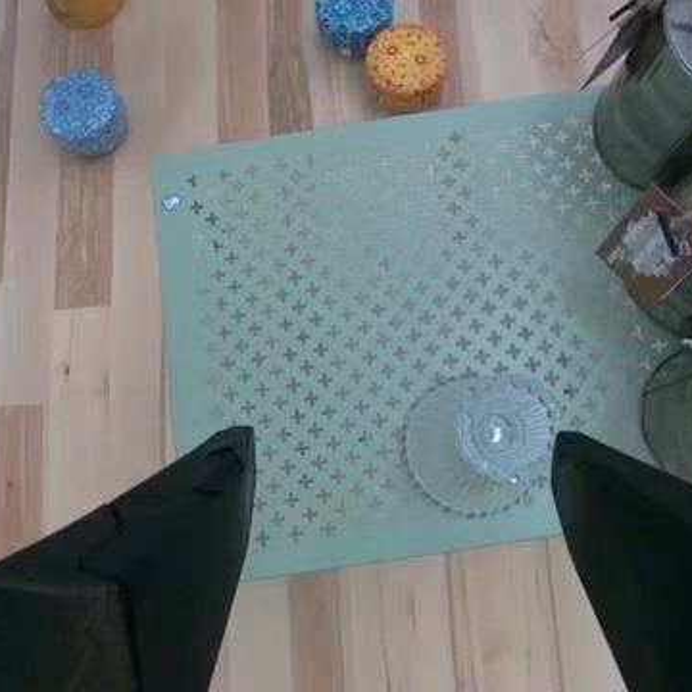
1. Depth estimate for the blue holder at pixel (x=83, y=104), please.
Somewhere near 0.482 m.
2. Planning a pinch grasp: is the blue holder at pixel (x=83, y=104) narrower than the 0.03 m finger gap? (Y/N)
N
